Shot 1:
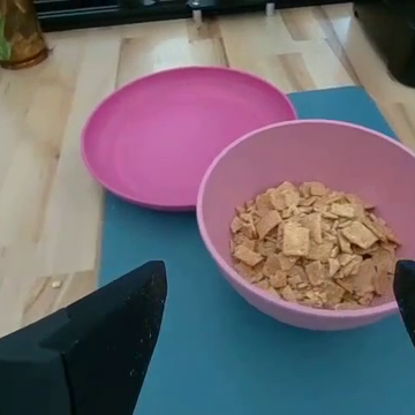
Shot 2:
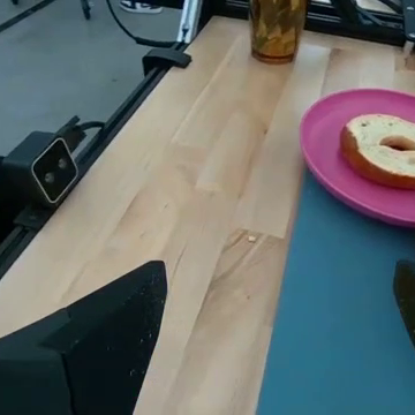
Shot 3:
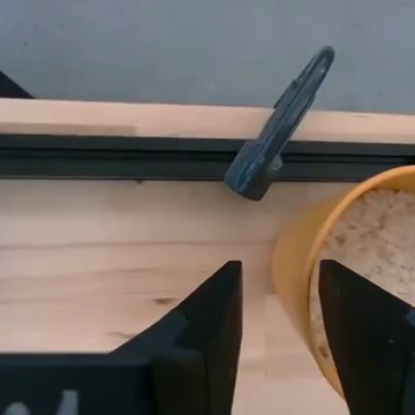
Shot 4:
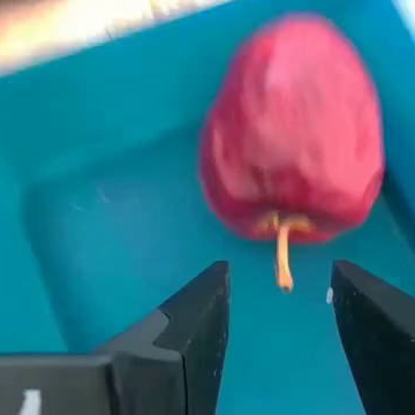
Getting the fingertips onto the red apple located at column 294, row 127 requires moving 1 cm to the right, 4 cm up and 4 cm forward.
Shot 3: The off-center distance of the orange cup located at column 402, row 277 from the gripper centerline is 5 cm to the right.
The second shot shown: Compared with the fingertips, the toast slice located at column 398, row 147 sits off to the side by 14 cm to the right.
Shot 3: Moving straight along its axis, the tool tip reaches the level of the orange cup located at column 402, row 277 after 2 cm.
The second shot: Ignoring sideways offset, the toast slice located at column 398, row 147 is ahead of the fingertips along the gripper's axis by 27 cm.
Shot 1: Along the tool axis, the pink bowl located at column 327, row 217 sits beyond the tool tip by 14 cm.
